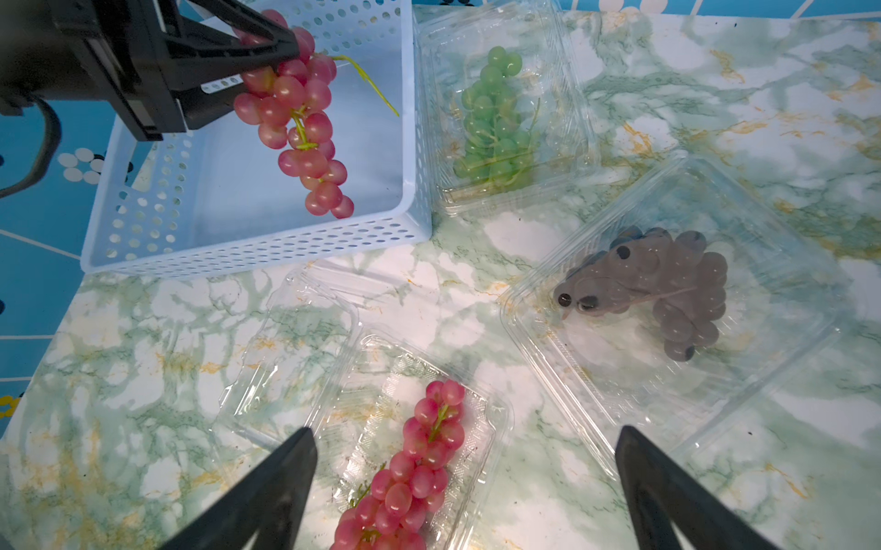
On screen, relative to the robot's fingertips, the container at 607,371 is higher.
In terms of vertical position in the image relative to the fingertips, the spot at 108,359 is further up.
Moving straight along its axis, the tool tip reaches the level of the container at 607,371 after 12 cm.
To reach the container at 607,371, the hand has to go right.
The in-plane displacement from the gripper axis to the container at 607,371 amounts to 12 cm to the right and 9 cm down.
